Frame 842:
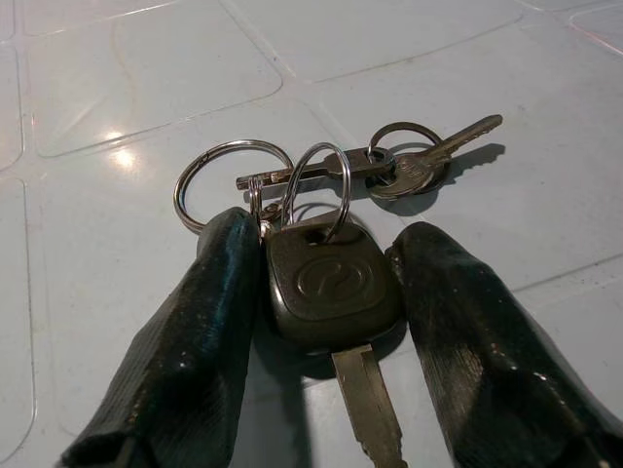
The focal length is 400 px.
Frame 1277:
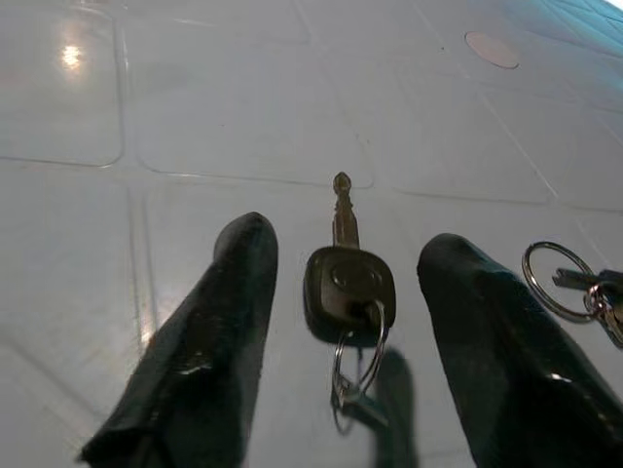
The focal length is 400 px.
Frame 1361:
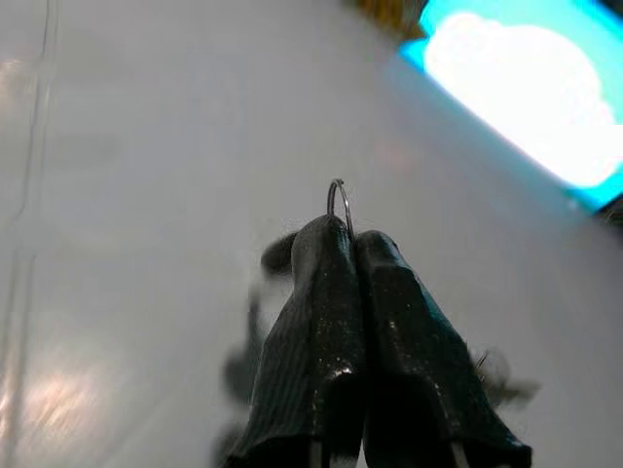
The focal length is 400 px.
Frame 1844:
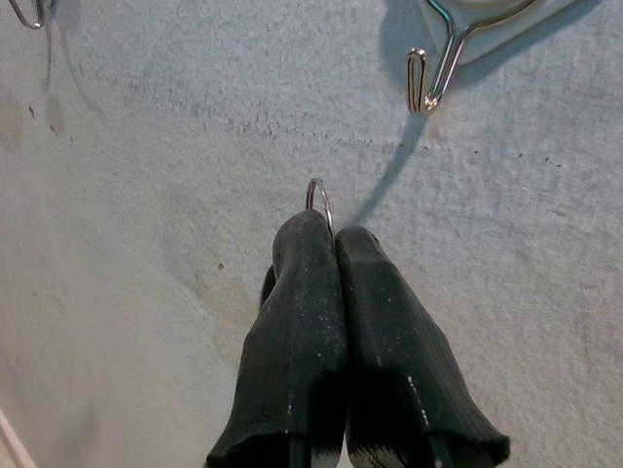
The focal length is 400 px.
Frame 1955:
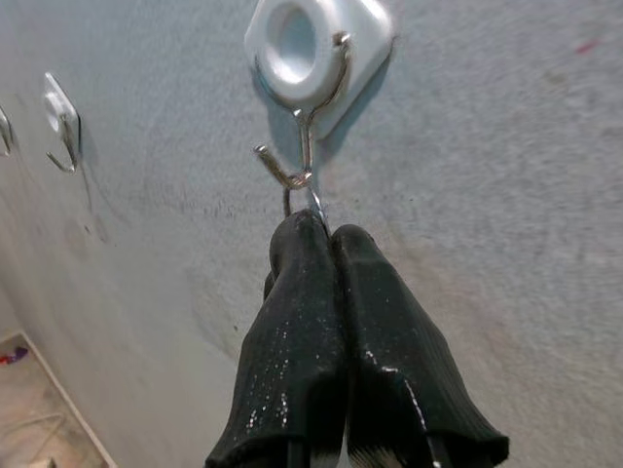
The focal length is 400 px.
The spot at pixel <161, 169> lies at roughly 8.5in from the camera.
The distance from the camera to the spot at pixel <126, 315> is 15.0in.
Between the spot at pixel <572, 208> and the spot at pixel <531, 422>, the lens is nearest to the spot at pixel <572, 208>.
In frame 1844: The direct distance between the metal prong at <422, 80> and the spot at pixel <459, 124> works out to 0.6in.
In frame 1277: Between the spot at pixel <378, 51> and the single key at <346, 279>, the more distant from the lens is the spot at pixel <378, 51>.
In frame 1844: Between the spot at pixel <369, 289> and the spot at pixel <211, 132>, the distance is 5.0in.
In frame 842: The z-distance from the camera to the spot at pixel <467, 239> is 4.4in.
